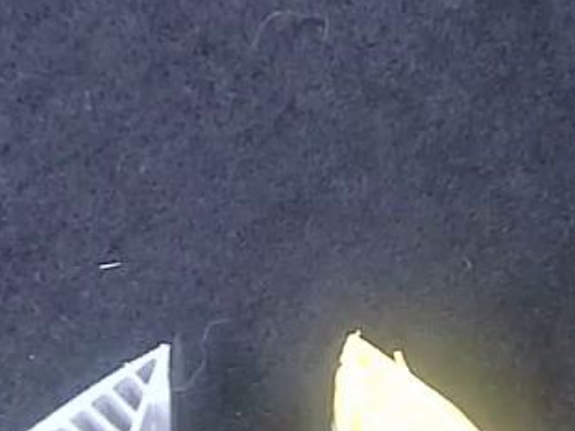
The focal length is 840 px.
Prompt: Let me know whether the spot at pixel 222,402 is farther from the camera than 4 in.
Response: Yep.

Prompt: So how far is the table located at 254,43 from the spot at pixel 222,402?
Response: Around 6.0 cm.

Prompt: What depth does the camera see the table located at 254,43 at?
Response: Around 14.2 cm.

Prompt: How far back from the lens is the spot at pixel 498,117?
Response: Around 15.0 cm.

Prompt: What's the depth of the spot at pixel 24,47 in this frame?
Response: Around 13.5 cm.

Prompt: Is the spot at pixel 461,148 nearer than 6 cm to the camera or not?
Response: Nope.

